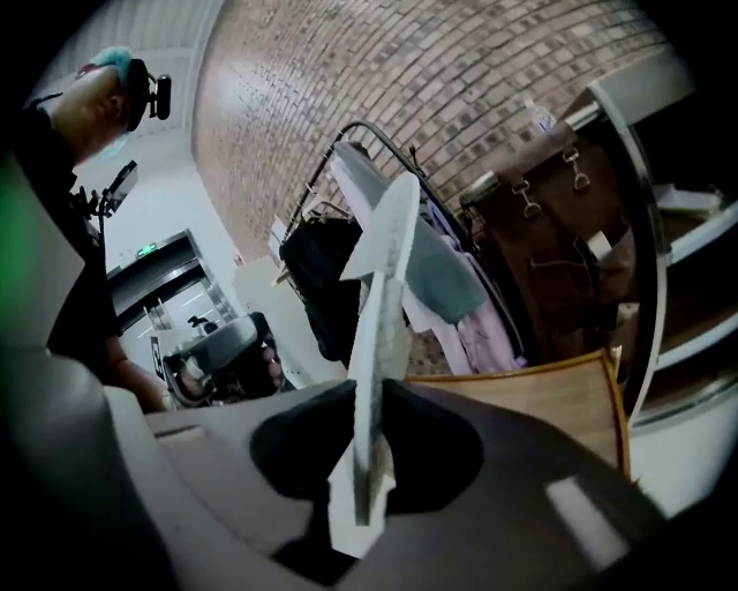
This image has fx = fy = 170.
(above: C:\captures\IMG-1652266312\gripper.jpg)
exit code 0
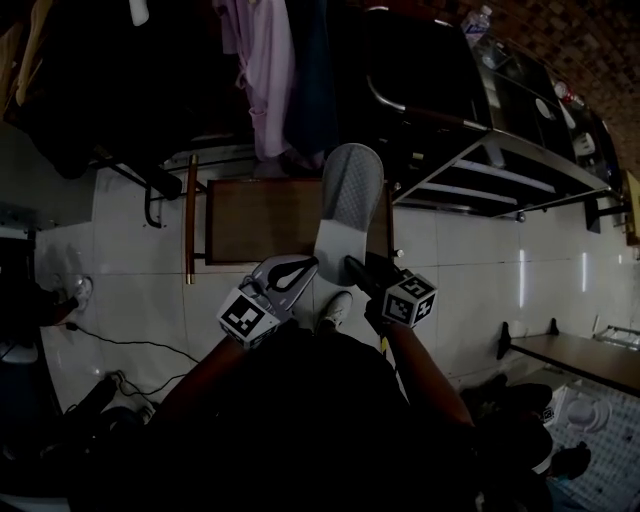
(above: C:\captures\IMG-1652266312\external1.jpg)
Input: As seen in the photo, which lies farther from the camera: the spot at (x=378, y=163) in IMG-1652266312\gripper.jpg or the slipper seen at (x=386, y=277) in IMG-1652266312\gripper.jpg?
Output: The spot at (x=378, y=163) in IMG-1652266312\gripper.jpg.
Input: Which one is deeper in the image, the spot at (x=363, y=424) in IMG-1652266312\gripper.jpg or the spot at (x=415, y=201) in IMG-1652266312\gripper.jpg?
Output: The spot at (x=415, y=201) in IMG-1652266312\gripper.jpg.
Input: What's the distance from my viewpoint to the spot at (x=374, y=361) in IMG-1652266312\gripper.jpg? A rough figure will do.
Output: ~98 millimetres.
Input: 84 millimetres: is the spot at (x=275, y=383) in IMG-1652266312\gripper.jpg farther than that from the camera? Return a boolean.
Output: True
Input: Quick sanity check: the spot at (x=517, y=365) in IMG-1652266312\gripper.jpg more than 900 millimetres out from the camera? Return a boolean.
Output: False
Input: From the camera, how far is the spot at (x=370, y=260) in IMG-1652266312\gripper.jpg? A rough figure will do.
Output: ~124 millimetres.
